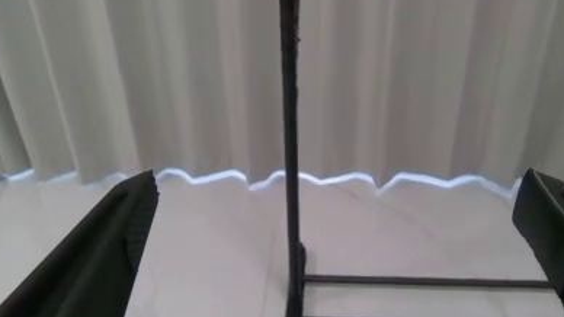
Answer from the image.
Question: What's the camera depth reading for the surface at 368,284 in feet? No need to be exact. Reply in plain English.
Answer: Around 4 feet.

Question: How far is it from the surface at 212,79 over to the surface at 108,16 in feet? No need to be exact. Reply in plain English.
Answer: 1 foot

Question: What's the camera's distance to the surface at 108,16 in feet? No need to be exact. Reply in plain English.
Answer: 4 feet or so.

